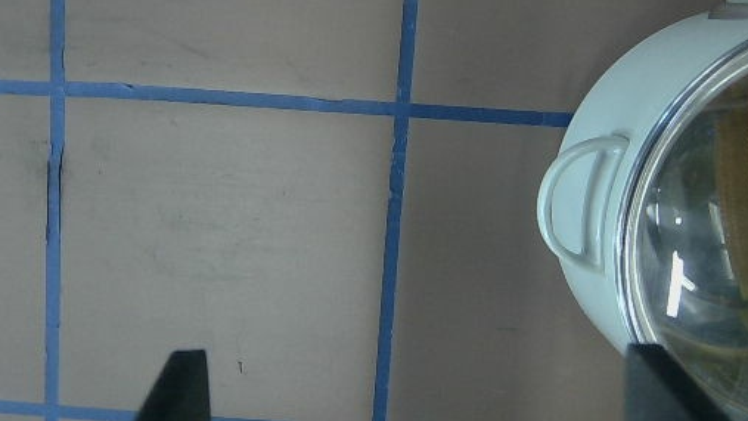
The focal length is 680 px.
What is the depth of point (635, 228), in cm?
34.0
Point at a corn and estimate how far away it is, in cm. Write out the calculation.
Location: (732, 123)
Edges: (728, 108), (745, 299)
Size in the image = sqrt((745 - 728)**2 + (299 - 108)**2) = 192 px
Actual size ~ 12.2 cm
Depth = focal length * actual size / size in the image = 680 * 12.2 / 192 = 43.2 cm
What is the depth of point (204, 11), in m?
0.467
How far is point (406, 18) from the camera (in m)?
0.466
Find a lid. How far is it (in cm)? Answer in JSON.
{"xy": [723, 256], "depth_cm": 43.3}
